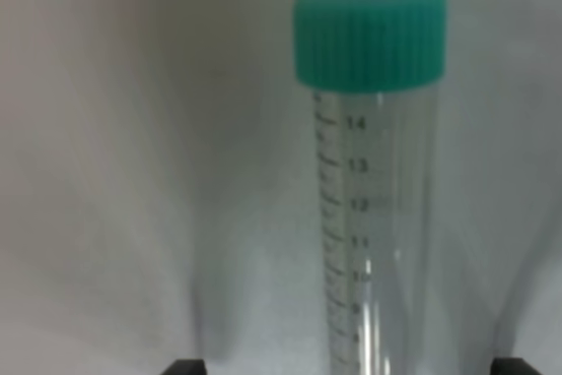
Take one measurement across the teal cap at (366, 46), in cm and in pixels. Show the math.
Actual span ≈ 2.2 cm
Opposite edges: (294, 46), (443, 46)
Apparent span = 443 − 294 = 149 px
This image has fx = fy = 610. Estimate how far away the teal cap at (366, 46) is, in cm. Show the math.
Depth = focal length × actual span ÷ apparent span = 610 × 2.2 ÷ 149 = 9.0 cm
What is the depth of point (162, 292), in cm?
12.0
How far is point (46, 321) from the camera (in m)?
0.126
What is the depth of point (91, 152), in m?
0.108
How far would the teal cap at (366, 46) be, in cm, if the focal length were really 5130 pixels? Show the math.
Depth = focal length × actual span ÷ apparent span = 5130 × 2.2 ÷ 149 = 75.7 cm
